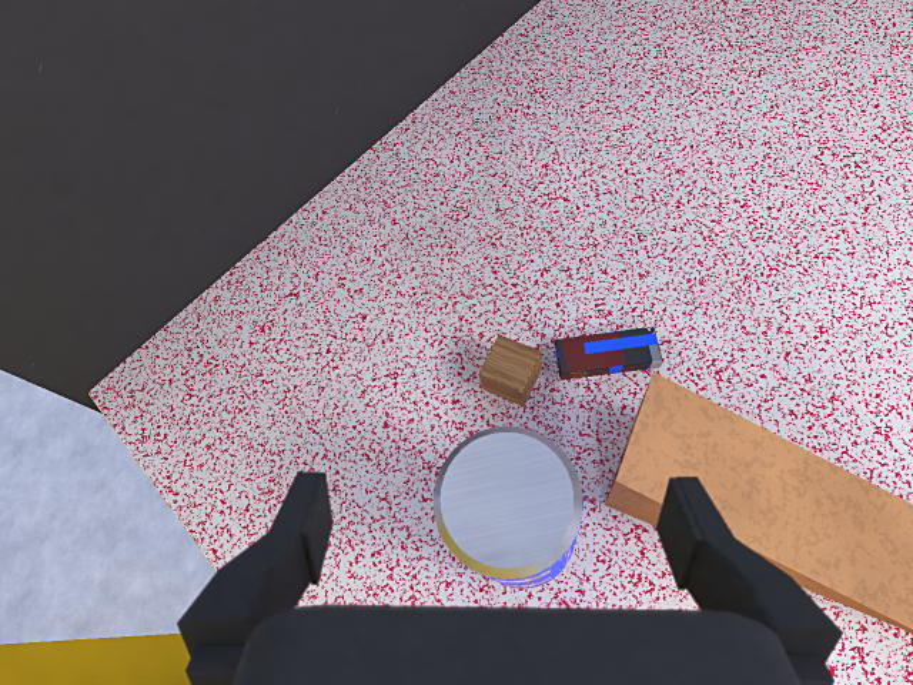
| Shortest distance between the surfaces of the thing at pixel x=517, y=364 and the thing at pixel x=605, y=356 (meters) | 0.011m |
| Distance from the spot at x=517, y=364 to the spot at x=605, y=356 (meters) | 0.062m |
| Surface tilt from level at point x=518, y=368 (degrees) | 0° |
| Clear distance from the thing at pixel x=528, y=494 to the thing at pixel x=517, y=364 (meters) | 0.048m |
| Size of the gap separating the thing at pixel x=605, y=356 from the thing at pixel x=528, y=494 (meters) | 0.070m |
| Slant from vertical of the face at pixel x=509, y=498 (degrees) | 90° |
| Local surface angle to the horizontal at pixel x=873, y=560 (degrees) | 21° |
